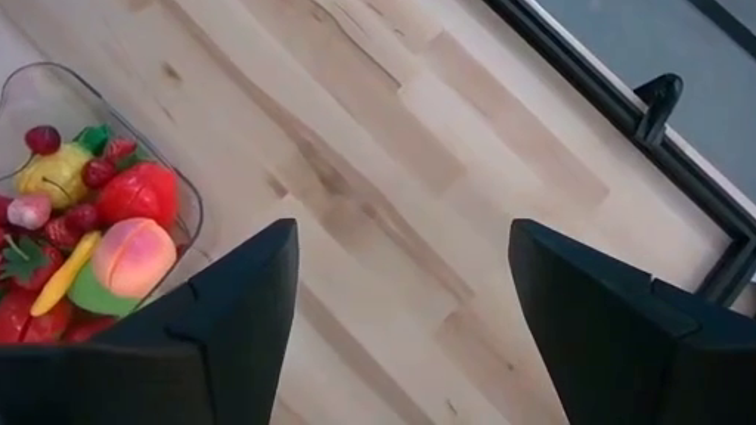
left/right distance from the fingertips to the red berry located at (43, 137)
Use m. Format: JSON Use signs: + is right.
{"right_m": -0.257}
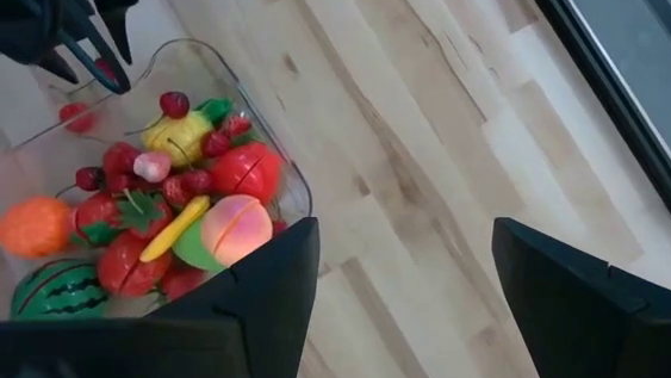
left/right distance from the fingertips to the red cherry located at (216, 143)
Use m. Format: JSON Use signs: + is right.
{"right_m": -0.150}
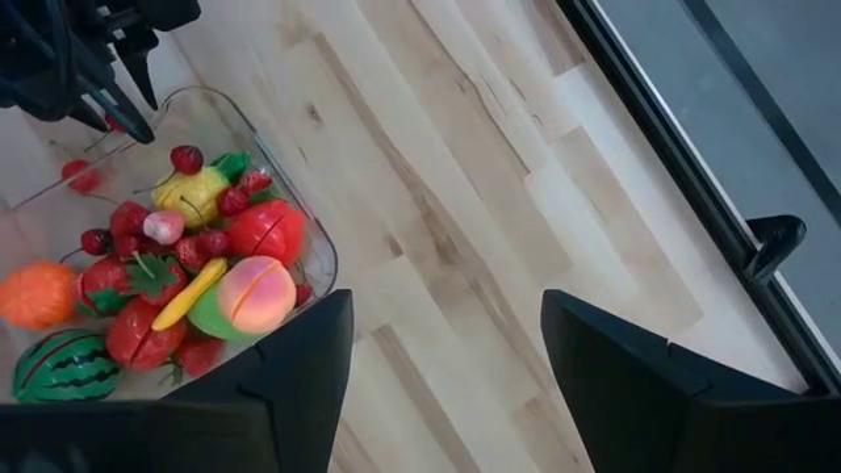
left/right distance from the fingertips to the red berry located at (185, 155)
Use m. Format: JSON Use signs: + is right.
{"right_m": -0.187}
